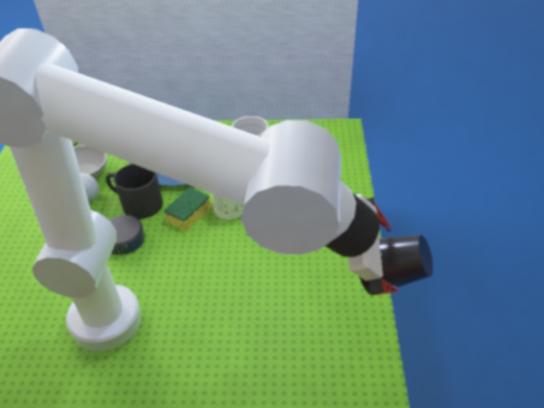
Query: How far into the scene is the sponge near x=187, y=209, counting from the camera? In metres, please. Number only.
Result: 1.090
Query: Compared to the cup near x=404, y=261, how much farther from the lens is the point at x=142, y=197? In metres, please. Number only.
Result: 0.371
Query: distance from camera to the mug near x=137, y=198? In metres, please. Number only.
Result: 1.083
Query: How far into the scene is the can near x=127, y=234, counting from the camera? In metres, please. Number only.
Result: 1.041
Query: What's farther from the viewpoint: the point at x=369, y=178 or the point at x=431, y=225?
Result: point at x=431, y=225
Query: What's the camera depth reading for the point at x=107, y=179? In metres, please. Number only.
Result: 1.134
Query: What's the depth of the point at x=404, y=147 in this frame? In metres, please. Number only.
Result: 2.283
